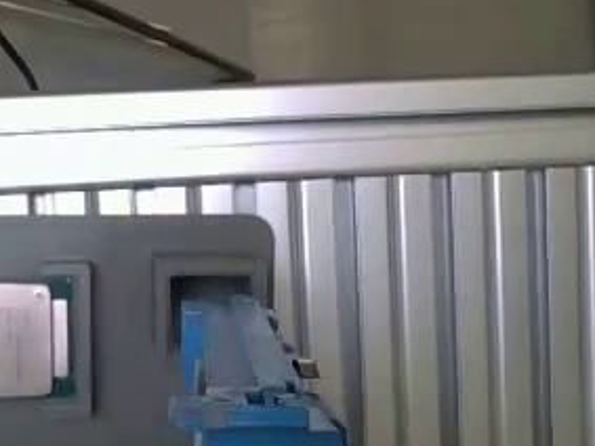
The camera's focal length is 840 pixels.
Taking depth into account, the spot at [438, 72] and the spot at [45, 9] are 57.0 cm apart.
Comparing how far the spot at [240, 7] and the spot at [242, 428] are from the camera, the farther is the spot at [240, 7].
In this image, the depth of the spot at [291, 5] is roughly 120.4 cm.
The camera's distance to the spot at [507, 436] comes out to 36.4 cm.
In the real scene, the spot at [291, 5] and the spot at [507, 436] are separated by 93.6 cm, point to point.
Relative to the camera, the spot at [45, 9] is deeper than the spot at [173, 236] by 80.0 cm.
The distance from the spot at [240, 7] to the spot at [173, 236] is 91.4 cm.
